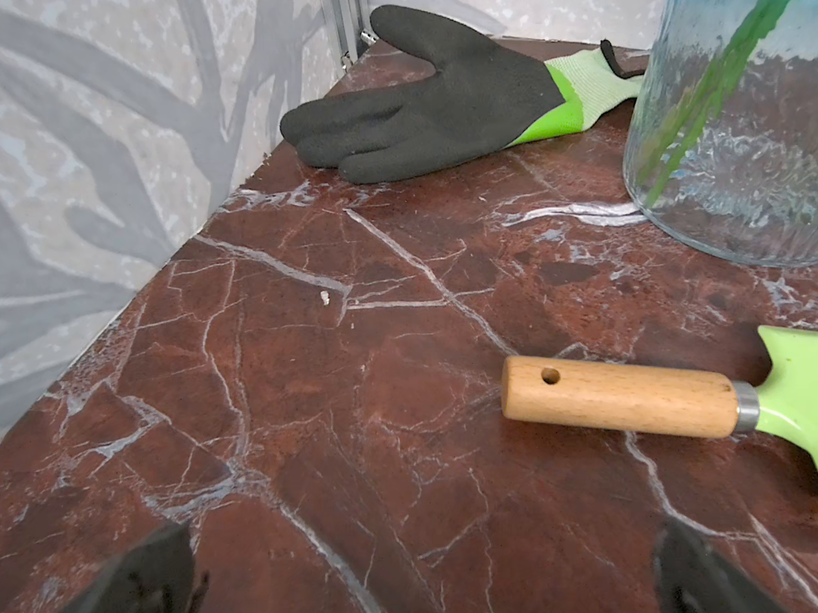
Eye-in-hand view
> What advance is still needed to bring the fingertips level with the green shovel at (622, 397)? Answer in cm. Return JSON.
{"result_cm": 6.6}
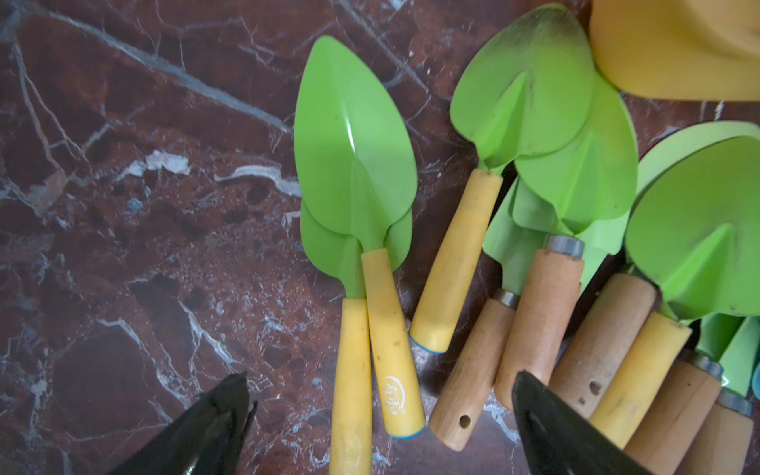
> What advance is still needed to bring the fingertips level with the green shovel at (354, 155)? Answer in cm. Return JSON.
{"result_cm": 9.8}
